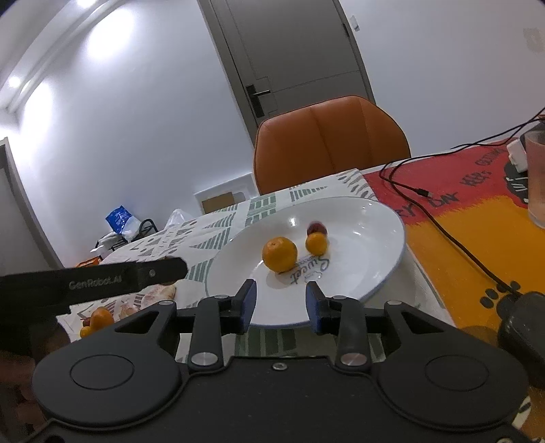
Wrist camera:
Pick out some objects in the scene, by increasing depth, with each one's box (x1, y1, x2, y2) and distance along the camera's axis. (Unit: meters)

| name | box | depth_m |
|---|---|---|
| white plate | [206, 197, 405, 328] | 0.259 |
| orange fruit | [90, 307, 114, 331] | 0.260 |
| orange fruit | [262, 237, 297, 273] | 0.265 |
| orange fruit | [305, 232, 328, 256] | 0.269 |
| dark red fruit | [307, 221, 327, 236] | 0.293 |
| brown leather chair | [254, 96, 410, 195] | 0.742 |
| gray door | [209, 0, 371, 138] | 1.398 |
| white plastic bag | [165, 209, 194, 228] | 1.715 |
| blue plastic package | [106, 205, 140, 242] | 1.765 |

